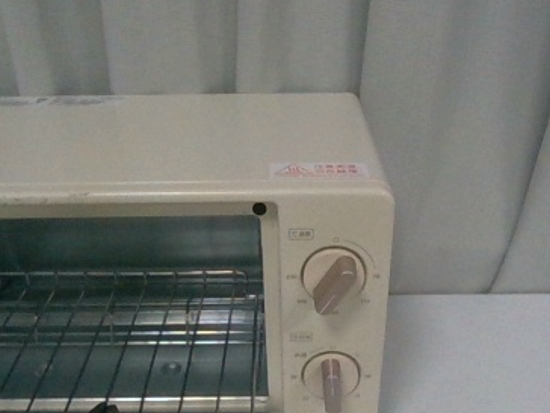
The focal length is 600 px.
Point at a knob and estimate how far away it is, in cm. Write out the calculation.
Location: (330, 280)
Opposite edges: (307, 290), (361, 263)
Size in the image = sqrt((361 - 307)^2 + (290 - 263)^2) = 60 px
Physical size ≈ 3.4 cm
Depth = focal length * physical size / size in the image = 600 * 3.4 / 60 = 34.0 cm
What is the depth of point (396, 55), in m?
0.456
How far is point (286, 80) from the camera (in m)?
0.481
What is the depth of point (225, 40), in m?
0.468
